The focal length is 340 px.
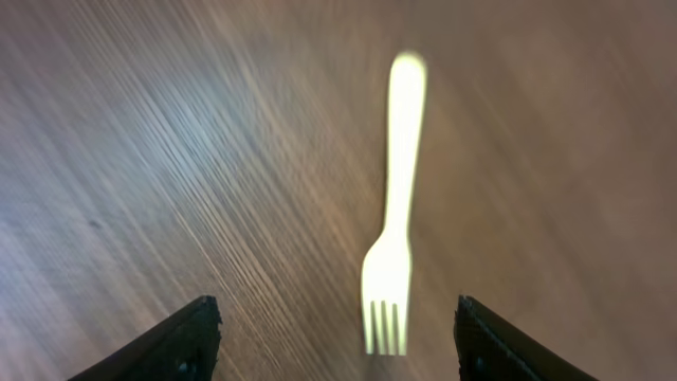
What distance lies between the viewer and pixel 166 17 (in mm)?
166

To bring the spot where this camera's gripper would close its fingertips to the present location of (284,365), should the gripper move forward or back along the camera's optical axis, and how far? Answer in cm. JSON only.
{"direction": "forward", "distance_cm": 5.9}

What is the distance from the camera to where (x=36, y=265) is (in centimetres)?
13.3

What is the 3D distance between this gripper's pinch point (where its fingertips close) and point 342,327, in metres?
0.08

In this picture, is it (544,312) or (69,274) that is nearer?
(69,274)

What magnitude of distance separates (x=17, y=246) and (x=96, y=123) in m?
0.06

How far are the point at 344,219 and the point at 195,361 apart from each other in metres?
0.10

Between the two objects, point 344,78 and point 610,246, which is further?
point 610,246

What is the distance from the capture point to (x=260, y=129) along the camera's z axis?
0.17 metres

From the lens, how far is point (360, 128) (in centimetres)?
18.8

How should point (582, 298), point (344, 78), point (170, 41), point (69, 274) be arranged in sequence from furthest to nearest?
1. point (582, 298)
2. point (344, 78)
3. point (170, 41)
4. point (69, 274)

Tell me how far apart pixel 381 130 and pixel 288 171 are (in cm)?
5.8

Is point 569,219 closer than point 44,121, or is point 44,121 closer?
point 44,121

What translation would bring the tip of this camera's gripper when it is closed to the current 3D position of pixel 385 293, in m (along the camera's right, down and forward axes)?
(0.024, 0.017, 0.075)

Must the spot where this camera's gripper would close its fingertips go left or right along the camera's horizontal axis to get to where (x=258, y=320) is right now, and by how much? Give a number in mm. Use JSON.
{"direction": "left", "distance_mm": 36}

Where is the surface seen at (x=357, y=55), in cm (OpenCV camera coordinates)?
(1.0, -7.8, 19.6)

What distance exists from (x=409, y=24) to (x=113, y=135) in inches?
6.89

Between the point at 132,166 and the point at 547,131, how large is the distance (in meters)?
0.25

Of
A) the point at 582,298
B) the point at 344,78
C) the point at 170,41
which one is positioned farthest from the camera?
the point at 582,298

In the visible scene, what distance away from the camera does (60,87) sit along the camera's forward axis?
0.15m

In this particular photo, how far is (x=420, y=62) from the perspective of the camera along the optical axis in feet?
0.69

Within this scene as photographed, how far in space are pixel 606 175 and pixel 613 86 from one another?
0.08m

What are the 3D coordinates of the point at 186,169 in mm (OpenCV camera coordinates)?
(-70, -10, 156)

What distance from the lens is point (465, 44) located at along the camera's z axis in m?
0.23

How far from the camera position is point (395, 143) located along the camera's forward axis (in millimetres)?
188

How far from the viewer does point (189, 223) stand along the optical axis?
15.3 centimetres

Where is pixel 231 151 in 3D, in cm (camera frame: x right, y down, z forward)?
(-5.2, -1.9, 16.4)
